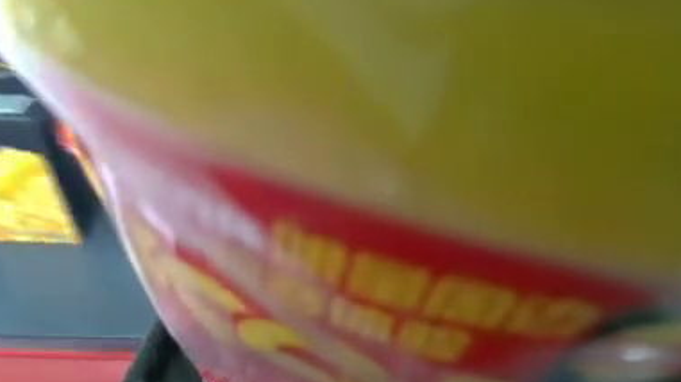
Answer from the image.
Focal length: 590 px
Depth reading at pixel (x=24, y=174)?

35.9cm

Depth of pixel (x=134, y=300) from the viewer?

36.0cm

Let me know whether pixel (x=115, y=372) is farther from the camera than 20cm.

yes

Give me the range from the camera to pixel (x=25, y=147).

34.6cm

